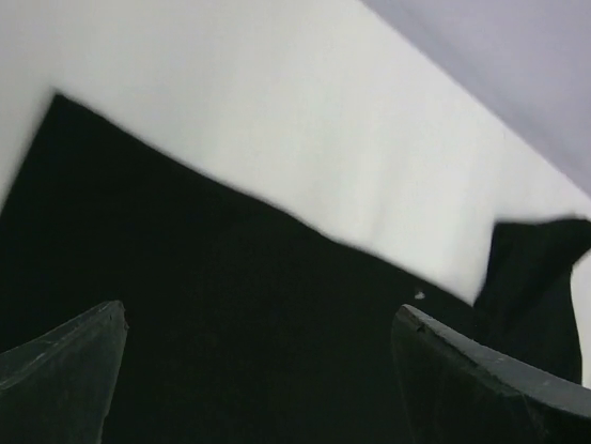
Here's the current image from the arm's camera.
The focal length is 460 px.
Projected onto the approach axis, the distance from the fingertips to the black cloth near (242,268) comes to 4.9 inches.
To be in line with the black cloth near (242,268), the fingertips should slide 0.3 inches to the left.
